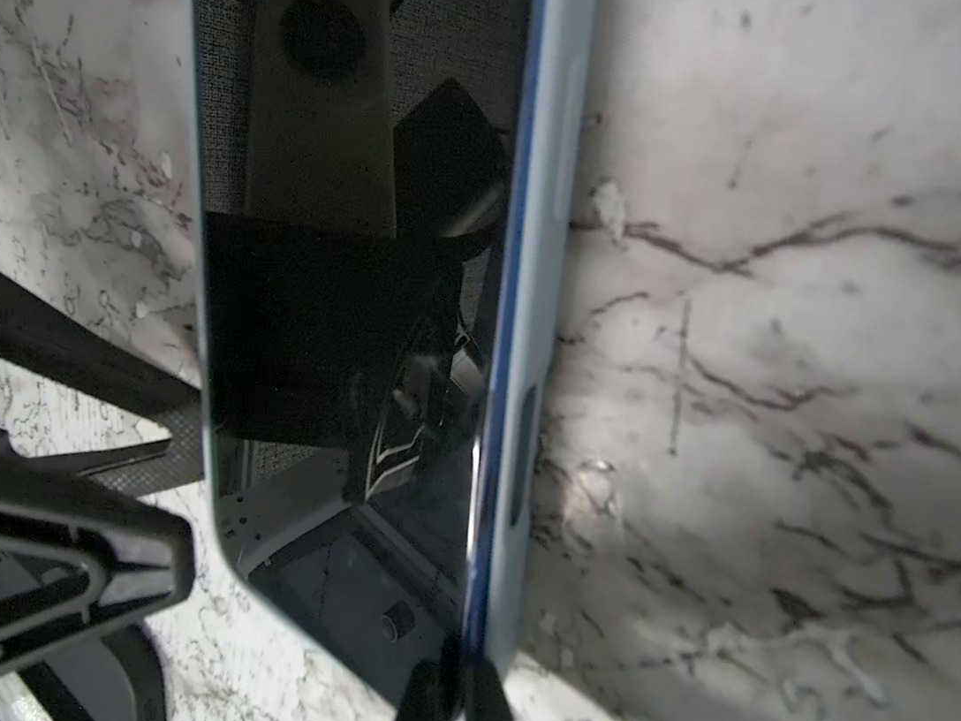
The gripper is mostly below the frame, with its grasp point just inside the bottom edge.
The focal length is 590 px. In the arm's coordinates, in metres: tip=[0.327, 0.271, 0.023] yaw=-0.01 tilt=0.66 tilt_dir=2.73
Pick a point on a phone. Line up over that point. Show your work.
Phone: pixel (331, 480)
Where the gripper would land: (496, 645)
Gap right in the image ≈ -0.035 m
Gap up in the image ≈ 0.022 m
Image right, in the arm's axes = (cos(yaw), sin(yaw)) = (cos(-0.01), sin(-0.01)) = (1.000, -0.010)
Image up, in the arm's axes = (-sin(yaw), cos(yaw)) = (0.010, 1.000)
Move = gap right · image right + gap up · image up = -0.035 · (1.000, -0.010) + 0.022 · (0.010, 1.000) = (-0.035, 0.022) m
Target = tip + move = (0.327, 0.271) + (-0.035, 0.022) = (0.292, 0.293) m
Length of the move = √((-0.035)² + 0.022²) = 0.041 m
Already lined up (within 0.02 m)? 0.041 ≥ 0.02, so no
